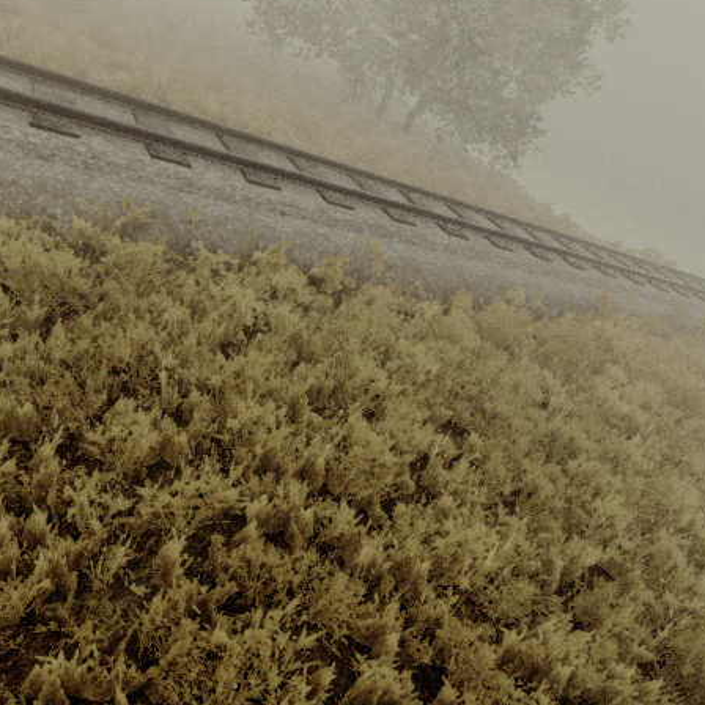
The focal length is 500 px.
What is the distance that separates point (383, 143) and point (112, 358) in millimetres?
16397

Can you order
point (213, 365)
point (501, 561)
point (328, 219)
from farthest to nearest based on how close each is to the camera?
point (328, 219)
point (213, 365)
point (501, 561)

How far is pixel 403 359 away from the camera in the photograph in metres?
6.04

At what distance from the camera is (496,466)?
16.9ft

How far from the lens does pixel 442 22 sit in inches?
642

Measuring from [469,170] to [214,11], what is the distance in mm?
22559

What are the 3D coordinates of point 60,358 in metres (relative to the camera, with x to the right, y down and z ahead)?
(-2.16, 0.05, 3.72)

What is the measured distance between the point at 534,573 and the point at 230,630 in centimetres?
284

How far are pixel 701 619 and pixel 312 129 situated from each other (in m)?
13.7

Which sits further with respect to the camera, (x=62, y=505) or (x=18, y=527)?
(x=62, y=505)

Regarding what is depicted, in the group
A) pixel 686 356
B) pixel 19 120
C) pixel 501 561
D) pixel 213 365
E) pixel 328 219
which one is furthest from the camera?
pixel 686 356

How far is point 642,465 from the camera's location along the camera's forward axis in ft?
18.5

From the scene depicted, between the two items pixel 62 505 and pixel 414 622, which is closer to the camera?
pixel 62 505

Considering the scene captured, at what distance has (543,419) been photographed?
5872mm

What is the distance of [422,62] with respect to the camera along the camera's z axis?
16.7m

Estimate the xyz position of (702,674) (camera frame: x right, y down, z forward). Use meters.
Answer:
(2.59, 2.38, 3.67)

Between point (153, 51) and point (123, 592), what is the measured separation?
16.3 meters

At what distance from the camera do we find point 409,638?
3203 mm

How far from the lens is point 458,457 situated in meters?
5.41

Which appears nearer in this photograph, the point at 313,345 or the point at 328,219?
the point at 313,345

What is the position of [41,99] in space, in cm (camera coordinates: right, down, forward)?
(-389, -315, 637)

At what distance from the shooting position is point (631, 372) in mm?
8947

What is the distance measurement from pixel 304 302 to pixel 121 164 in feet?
9.52
